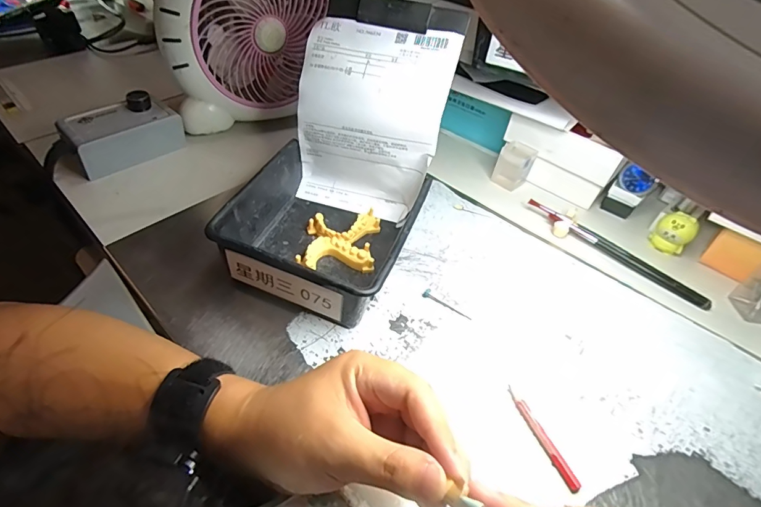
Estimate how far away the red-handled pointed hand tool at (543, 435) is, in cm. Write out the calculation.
Opposite edges: (508, 385), (579, 491)
Real size across the view ≈ 9.4 cm
Size in the image = √((579 - 508)² + (491 - 385)²) = 128 px
Focal length ≈ 430 px
Depth = focal length × real size / size in the image = 430 × 9.4 / 128 = 31.6 cm
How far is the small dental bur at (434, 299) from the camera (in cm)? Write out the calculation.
Opposite edges: (421, 293), (471, 318)
Real size across the view ≈ 5.2 cm
Size in the image = √((471 - 421)² + (318 - 293)²) = 56 px
Depth = focal length × real size / size in the image = 430 × 5.2 / 56 = 39.9 cm
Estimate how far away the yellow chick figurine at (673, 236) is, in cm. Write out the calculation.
Opposite edges: (685, 213), (661, 252)
Real size across the view ≈ 4.9 cm
Size in the image = √((685 - 661)² + (252 - 213)²) = 46 px
Depth = focal length × real size / size in the image = 430 × 4.9 / 46 = 45.8 cm
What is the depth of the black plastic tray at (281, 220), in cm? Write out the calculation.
Opposite edges: (223, 205), (388, 276)
Real size across the view ≈ 17.7 cm
Size in the image = √((388 - 223)² + (276 - 205)²) = 180 px
Depth = focal length × real size / size in the image = 430 × 17.7 / 180 = 42.3 cm
